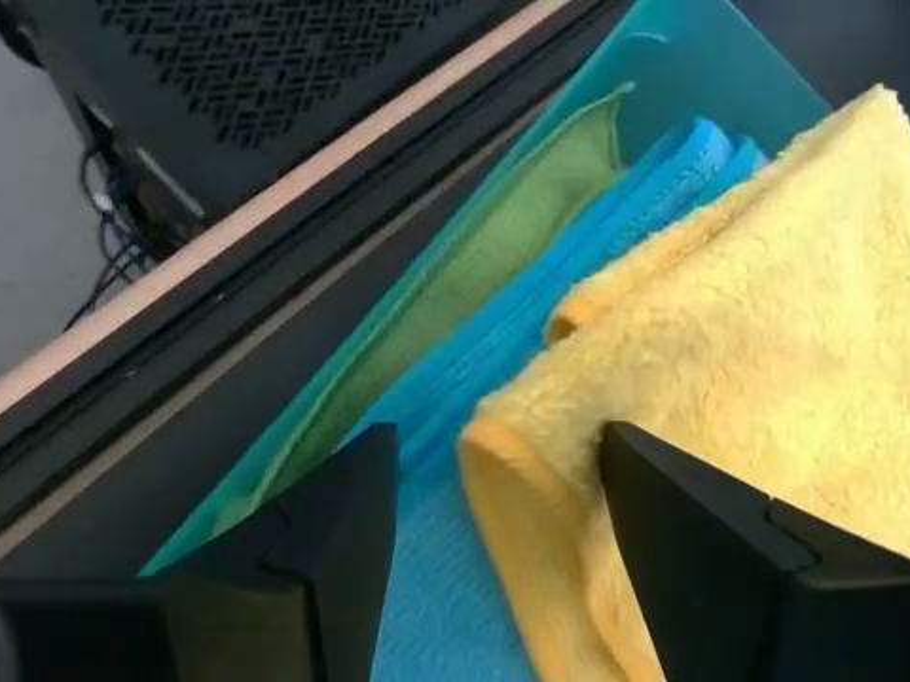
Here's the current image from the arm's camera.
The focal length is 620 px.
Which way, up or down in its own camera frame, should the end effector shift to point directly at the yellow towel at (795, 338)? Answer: up
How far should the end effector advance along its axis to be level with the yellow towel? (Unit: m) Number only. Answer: 0.029
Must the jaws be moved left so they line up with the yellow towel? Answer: No
